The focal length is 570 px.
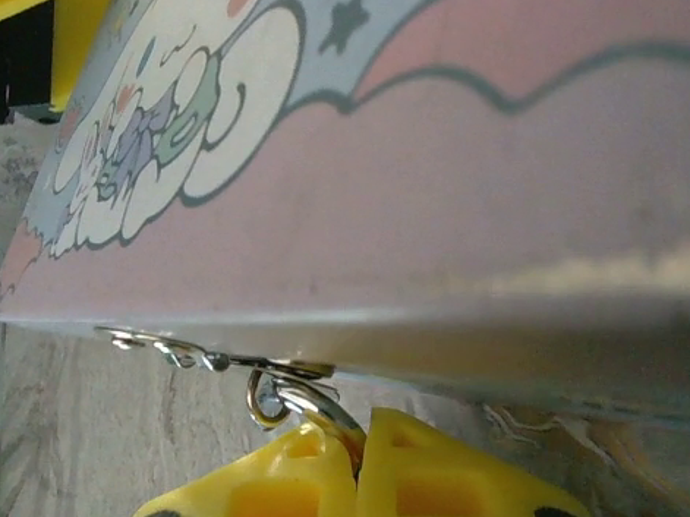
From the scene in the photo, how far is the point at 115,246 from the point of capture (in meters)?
0.086

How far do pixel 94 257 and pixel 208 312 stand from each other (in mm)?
42

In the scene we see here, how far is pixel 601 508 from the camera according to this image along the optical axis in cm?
8.8

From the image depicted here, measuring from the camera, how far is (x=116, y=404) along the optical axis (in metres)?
0.259

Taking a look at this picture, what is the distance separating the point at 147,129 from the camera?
0.091m

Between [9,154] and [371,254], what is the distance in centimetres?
64.0

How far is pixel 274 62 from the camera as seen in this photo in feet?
0.205

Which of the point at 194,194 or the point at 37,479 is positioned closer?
the point at 194,194

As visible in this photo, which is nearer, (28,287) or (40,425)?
(28,287)

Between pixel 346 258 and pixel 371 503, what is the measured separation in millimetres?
36

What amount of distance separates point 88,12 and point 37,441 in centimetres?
26.3

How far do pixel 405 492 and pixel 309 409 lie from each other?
23 mm

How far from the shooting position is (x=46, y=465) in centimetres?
31.1

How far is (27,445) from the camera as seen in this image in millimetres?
351

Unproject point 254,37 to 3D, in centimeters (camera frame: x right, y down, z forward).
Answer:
(-1.1, -2.7, 6.9)

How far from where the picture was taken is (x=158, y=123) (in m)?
0.087

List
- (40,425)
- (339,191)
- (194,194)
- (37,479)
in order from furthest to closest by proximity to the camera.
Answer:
(40,425) > (37,479) > (194,194) > (339,191)

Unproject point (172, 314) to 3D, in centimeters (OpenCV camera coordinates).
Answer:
(-2.0, 0.6, 6.5)

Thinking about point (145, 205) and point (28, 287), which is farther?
point (28, 287)

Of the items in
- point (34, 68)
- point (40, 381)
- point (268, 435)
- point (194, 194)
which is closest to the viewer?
point (194, 194)

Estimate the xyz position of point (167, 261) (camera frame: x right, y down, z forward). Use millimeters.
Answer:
(-21, 0, 69)

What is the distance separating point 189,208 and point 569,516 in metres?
0.055

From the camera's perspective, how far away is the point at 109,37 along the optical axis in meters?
0.140
